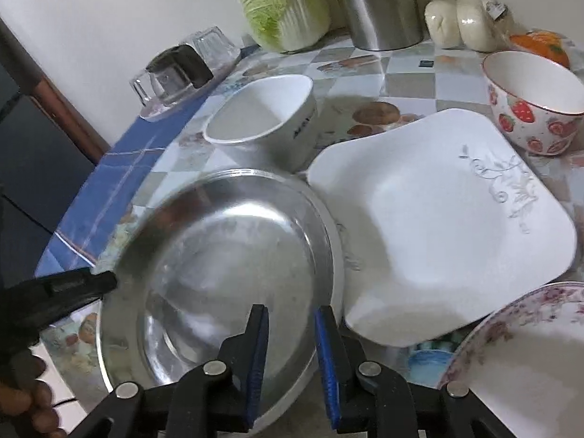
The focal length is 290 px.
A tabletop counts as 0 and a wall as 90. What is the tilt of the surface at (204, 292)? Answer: 3 degrees.
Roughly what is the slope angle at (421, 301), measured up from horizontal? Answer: 34 degrees.
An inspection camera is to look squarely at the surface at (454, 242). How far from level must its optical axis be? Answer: 89 degrees.
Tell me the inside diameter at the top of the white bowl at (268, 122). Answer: 109 mm.
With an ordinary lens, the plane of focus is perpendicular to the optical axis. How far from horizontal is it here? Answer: 42 degrees.
